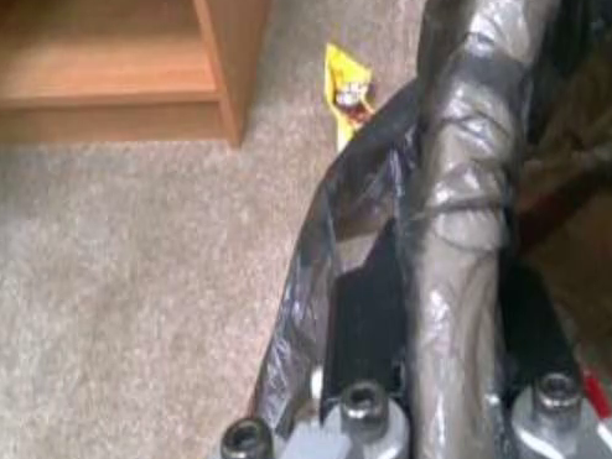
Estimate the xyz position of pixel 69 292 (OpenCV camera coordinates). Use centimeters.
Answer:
(-25.7, 5.2, 69.9)

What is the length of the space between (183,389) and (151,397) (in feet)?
0.106

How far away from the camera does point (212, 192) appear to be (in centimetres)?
72.5

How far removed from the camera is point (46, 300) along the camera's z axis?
0.701 meters

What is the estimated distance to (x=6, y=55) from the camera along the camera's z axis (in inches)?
31.80

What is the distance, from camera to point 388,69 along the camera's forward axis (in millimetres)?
772

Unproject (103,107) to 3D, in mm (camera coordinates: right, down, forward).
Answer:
(-242, -112, 766)

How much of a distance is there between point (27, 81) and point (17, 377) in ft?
0.919

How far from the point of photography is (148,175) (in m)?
0.758

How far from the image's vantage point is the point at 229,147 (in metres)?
0.752

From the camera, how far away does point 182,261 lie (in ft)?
2.254

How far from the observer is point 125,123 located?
775 millimetres

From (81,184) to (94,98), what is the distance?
83 mm

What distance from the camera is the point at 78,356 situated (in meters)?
0.656

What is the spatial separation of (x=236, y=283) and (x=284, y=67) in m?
0.256

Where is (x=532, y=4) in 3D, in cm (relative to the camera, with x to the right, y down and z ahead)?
(4.6, -3.5, 11.9)

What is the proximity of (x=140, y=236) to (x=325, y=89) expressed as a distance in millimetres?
263
